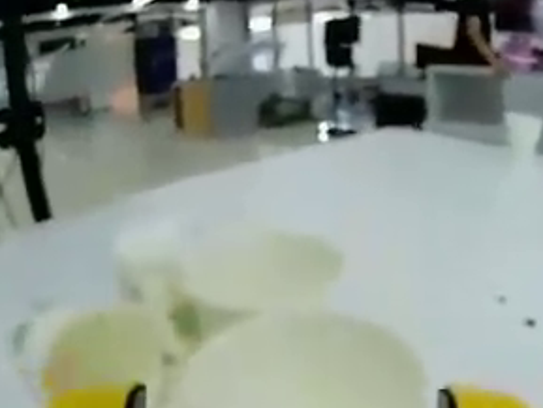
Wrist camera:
How much further away from here is the surface at (301, 79) than the surface at (170, 262)? (Unit: meters)
About 4.84 metres.
How much further away from here is the surface at (478, 256) than the surface at (519, 360)? (Unit: meters)
About 0.13 metres.
How much further away from here is the surface at (369, 15) than the surface at (534, 62)? (Unit: meters)
About 2.70 metres.
Compute the norm of the vector from the surface at (138, 111) to the surface at (170, 262). (Unit: meters)
About 5.56 metres.
In this picture, how far from the camera is the surface at (138, 111)? (Unit: meters)
About 5.28 metres.
Give me the direct distance from the surface at (369, 15) to the surface at (534, 62). (Unit: meters)
About 3.17 metres.
